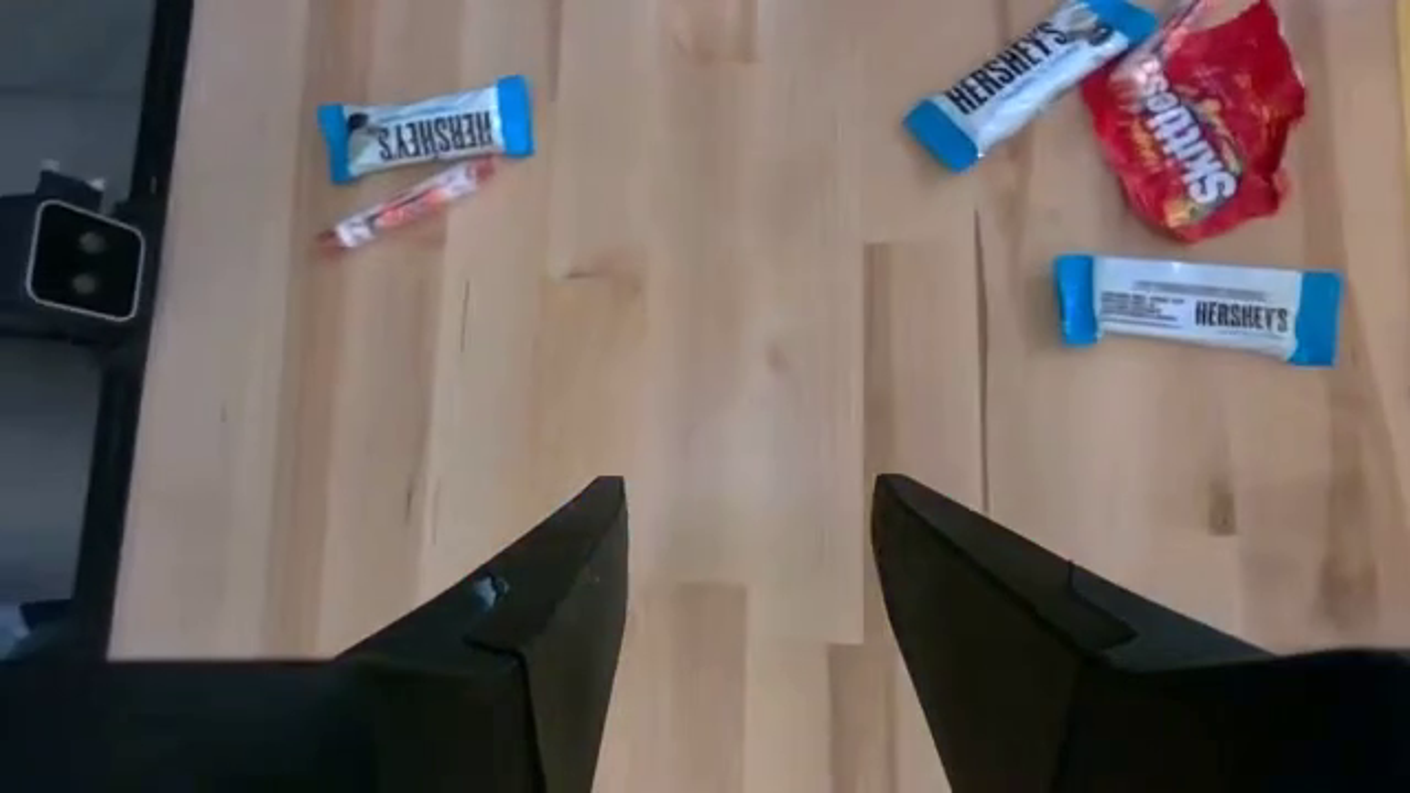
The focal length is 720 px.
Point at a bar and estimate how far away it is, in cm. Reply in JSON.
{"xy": [1195, 305], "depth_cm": 25.5}
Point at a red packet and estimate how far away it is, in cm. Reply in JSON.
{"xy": [1201, 111], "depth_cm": 26.5}
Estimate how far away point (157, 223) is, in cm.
32.9
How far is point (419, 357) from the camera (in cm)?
30.5
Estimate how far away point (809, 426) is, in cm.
27.9
